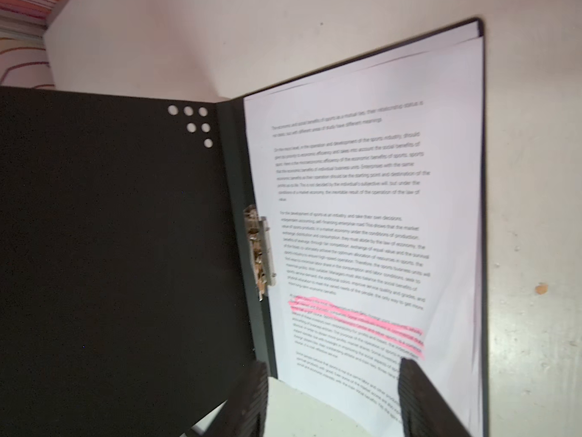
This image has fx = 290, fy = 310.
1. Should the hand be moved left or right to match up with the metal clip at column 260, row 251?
left
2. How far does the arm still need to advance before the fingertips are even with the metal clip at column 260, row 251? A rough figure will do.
about 20 cm
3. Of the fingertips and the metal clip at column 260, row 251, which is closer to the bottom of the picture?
the fingertips
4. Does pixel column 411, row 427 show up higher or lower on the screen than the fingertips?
lower
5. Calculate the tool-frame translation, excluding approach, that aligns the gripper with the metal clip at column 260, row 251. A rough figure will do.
left: 8 cm; down: 9 cm
